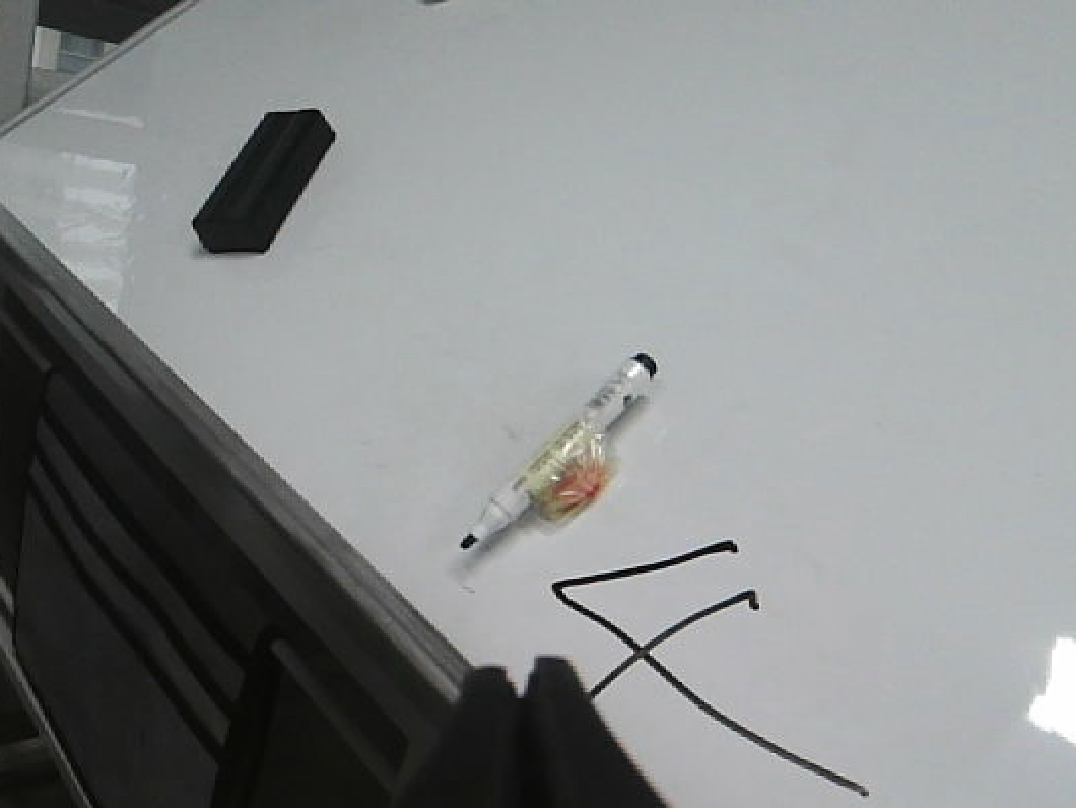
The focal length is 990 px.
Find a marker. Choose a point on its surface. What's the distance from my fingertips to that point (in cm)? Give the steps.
Where the fingertips would meet: pixel (538, 736), depth ≈ 11.7 cm
Marker: pixel (575, 447), depth ≈ 48.2 cm
Forward = object depth - fingertip depth = 48.2 - 11.7 = 36.5 cm
Right of the fingertips ≈ 2.0 cm
Down from the fingertips ≈ -4.1 cm
Straight-line distance = sqrt(forward^2 + right^2 + down^2) = sqrt(36.5^2 + 2.0^2 + (-4.1)^2) = 36.8 cm
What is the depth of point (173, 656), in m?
0.710
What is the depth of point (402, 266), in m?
0.621
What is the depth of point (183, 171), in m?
0.772
